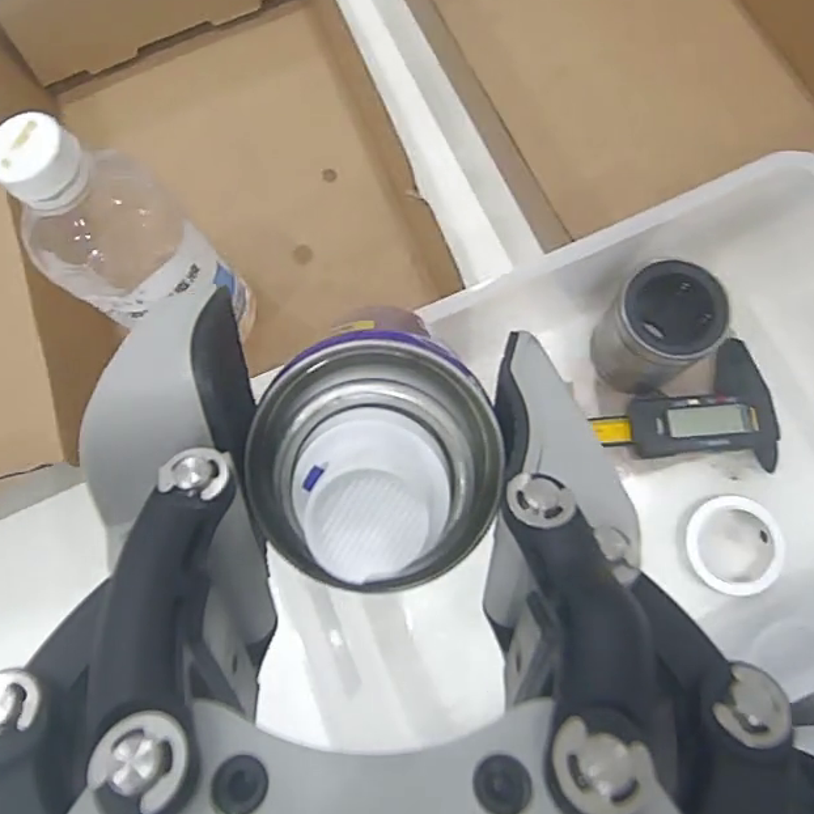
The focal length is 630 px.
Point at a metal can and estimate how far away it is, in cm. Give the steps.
Pixel: (371, 462)
Edges: (352, 590), (398, 332)
Apparent size = √((398 − 352)² + (590 − 332)²) = 262 px
Real size ≈ 4.4 cm
Depth = focal length × real size / apparent size = 630 × 4.4 / 262 = 10.6 cm
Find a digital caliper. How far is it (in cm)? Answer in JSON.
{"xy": [698, 424], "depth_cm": 32.4}
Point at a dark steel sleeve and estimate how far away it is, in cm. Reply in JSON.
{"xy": [658, 325], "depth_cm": 30.8}
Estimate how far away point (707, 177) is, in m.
0.377
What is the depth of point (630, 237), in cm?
27.6
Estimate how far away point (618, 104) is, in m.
0.399
